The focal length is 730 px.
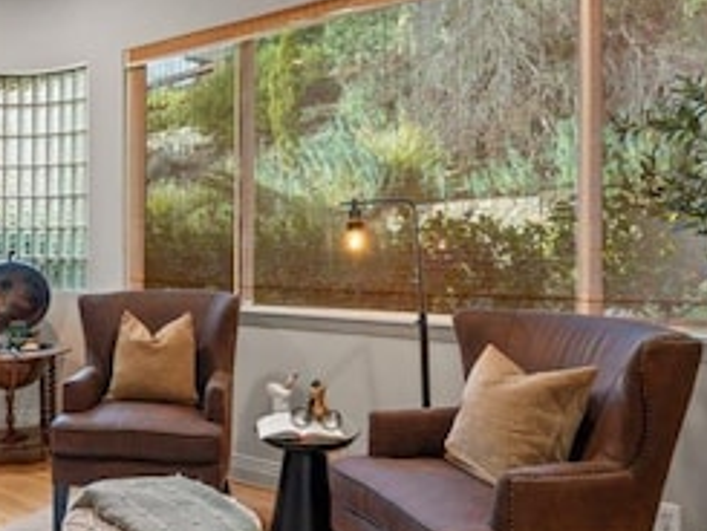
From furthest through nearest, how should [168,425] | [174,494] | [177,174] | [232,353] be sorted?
[177,174], [232,353], [168,425], [174,494]

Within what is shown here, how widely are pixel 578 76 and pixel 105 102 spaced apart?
2546mm

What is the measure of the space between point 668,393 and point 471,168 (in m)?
1.33

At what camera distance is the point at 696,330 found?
299cm

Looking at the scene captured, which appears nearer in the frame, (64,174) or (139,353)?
(139,353)

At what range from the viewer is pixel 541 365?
281 cm

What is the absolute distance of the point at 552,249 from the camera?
321 centimetres

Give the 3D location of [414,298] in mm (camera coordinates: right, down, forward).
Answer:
(213, 146, 3439)

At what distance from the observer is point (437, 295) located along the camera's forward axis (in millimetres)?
3389

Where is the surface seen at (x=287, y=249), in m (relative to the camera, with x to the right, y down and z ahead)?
(-0.37, -0.08, 3.74)

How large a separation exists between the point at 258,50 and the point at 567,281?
1.87m

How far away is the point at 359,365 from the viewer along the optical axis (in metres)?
3.48

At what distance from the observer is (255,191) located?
3854 millimetres

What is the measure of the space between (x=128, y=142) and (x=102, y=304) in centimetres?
115

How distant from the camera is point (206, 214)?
3.95 m

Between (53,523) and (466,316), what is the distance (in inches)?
74.4

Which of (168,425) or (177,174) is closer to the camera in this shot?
(168,425)

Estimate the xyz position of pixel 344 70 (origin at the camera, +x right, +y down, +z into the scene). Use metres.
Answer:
(-0.09, -0.93, 3.60)

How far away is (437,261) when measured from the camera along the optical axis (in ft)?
11.2

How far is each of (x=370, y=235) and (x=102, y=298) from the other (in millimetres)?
1345

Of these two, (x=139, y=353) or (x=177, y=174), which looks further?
(x=177, y=174)

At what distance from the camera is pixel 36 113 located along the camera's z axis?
4.39 meters

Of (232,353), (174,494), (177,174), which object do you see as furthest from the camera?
(177,174)
